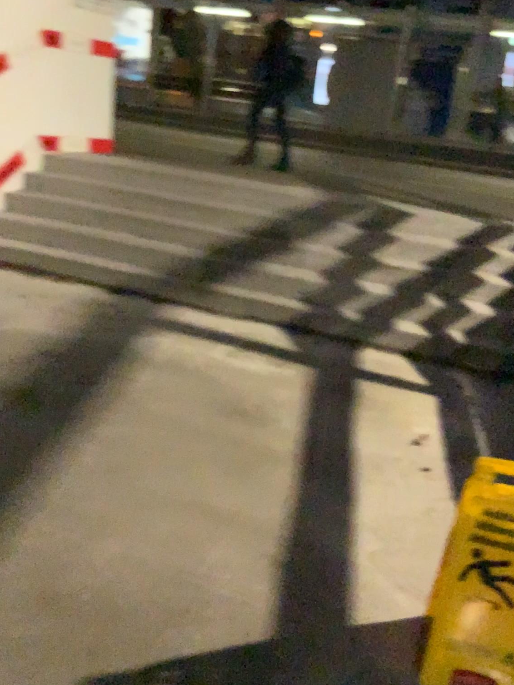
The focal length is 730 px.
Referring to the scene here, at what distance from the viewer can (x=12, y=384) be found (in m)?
3.70

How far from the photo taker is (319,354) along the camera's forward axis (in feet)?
16.1

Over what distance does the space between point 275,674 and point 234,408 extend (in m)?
1.93

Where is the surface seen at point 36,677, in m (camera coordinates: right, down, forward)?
(-0.56, 0.85, 1.84)

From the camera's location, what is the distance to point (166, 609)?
2148 millimetres

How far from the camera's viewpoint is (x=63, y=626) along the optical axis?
6.67 feet

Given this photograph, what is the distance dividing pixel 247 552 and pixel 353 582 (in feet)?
1.23

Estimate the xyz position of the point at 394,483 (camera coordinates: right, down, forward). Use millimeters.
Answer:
(598, 614, 3161)

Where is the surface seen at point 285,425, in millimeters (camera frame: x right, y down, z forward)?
(143, 417, 3653)

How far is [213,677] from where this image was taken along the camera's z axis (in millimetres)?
1900

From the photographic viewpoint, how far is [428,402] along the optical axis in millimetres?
4213

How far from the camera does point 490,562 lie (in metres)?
1.98

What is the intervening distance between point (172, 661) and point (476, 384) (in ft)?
10.3

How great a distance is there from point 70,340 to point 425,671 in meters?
3.15

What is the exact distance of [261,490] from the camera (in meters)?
2.97

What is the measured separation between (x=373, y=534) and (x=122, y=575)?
0.97 m

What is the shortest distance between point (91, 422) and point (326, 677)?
70.6 inches

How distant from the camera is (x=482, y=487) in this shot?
2.02m
